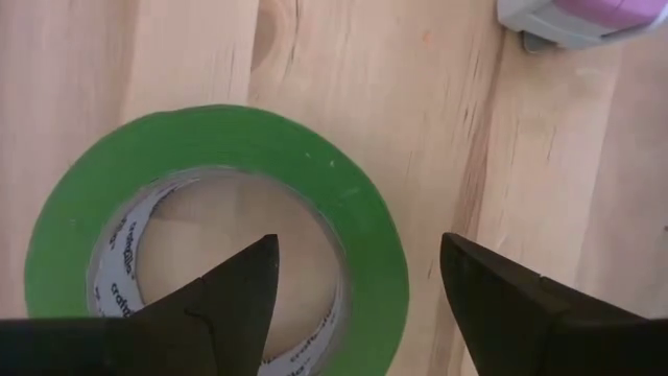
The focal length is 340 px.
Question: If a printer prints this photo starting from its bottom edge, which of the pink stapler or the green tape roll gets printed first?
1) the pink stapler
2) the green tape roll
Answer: 2) the green tape roll

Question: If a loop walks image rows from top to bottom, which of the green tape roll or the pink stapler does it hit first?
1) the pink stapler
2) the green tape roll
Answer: 1) the pink stapler

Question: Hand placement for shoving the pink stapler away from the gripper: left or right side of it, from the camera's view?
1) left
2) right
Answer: 1) left

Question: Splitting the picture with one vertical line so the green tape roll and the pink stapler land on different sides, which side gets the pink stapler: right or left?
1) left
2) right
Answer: 2) right

